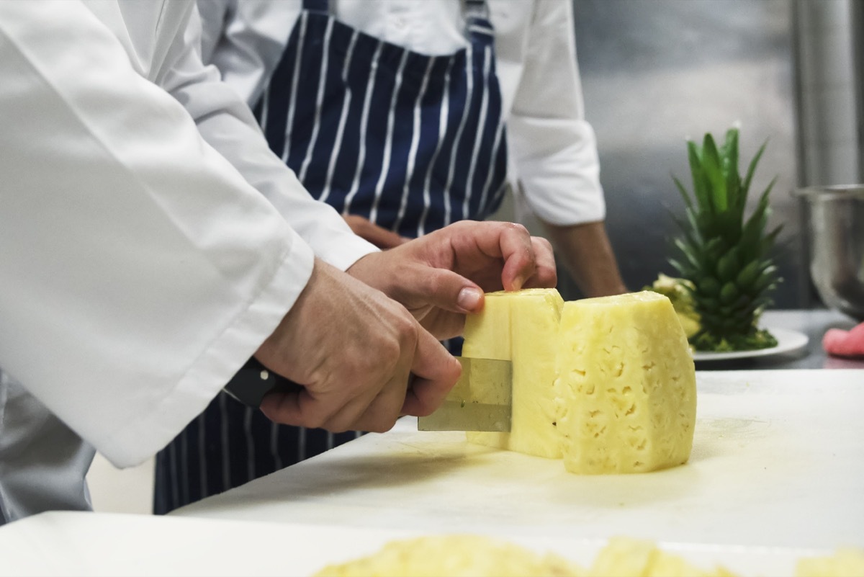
Estimate depth: the green spiky leaves @ (725, 248). (in inches) Just the number.
Answer:
50.7
Given the knife @ (453, 413) and the white plate, return the one closer to the camera.
Answer:
knife
Estimate the camera's range to the peeled pineapple @ (590, 378). (in inches) Just the number.
Answer:
30.1
What's the distance from my viewpoint to the point at (51, 138)? (in inches) Just the number.
Answer:
26.5
